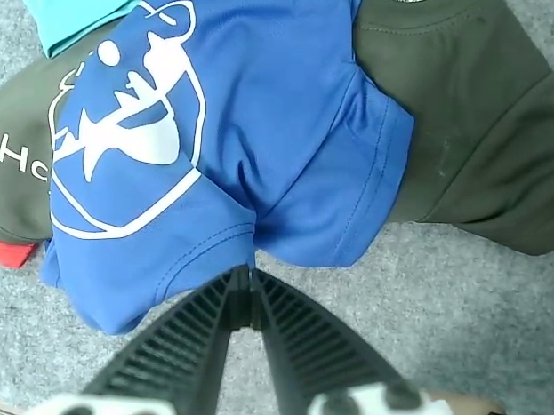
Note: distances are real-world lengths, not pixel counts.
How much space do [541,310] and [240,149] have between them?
0.644 feet

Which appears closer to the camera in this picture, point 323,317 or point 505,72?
point 323,317

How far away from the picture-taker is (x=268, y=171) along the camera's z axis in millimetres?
221

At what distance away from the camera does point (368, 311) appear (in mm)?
252

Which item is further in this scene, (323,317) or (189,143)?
(189,143)

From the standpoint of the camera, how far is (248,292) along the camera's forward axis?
4.60 inches

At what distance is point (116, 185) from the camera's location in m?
0.20

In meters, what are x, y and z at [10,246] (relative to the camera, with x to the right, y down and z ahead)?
(-0.190, 0.028, 0.285)

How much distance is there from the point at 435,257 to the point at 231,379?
0.16m

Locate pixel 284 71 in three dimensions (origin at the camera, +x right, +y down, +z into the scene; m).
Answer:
(0.004, -0.074, 0.218)

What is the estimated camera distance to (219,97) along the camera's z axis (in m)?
0.21

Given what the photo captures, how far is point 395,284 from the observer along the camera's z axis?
0.25 metres

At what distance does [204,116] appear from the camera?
0.705 ft

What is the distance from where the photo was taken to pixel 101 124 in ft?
0.65

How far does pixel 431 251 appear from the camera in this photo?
0.24 metres

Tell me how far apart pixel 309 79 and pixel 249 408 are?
21.7cm

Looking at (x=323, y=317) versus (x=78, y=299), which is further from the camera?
(x=78, y=299)

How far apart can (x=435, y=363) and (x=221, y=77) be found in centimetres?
20.9

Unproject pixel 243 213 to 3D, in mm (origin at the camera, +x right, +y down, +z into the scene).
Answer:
(-18, 3, 213)

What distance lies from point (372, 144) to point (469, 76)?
6.5 cm

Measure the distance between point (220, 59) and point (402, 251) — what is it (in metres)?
0.15
